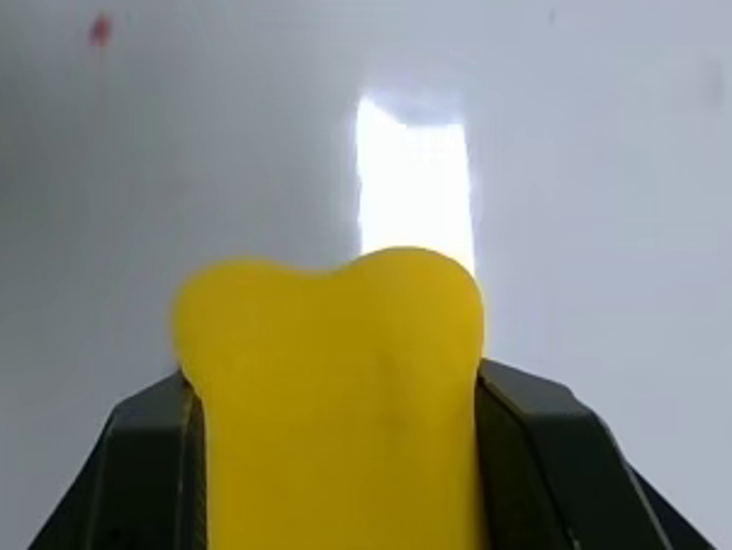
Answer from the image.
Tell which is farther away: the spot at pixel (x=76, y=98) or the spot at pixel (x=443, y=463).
The spot at pixel (x=76, y=98).
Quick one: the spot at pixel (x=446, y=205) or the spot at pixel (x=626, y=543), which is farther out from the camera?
The spot at pixel (x=446, y=205).
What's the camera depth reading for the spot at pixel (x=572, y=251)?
123 millimetres.
